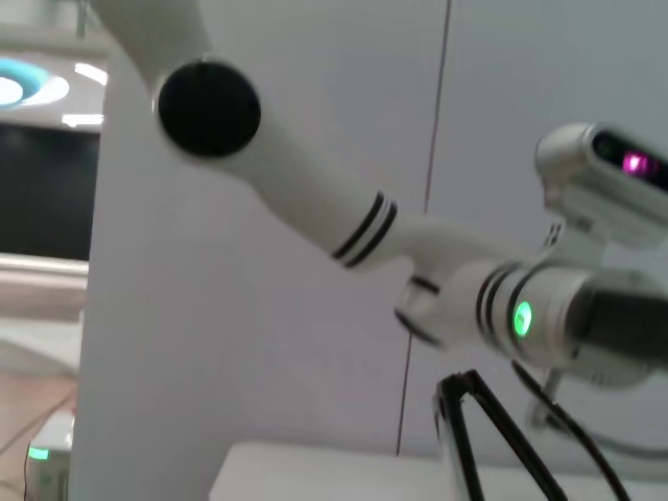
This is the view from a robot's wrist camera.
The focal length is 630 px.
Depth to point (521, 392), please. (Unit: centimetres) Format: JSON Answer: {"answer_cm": 71.5}
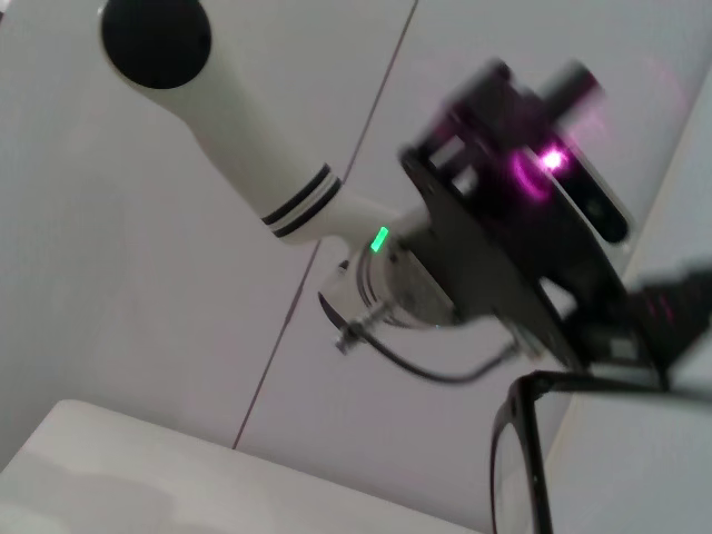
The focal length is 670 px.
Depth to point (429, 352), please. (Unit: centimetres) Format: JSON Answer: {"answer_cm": 78.0}
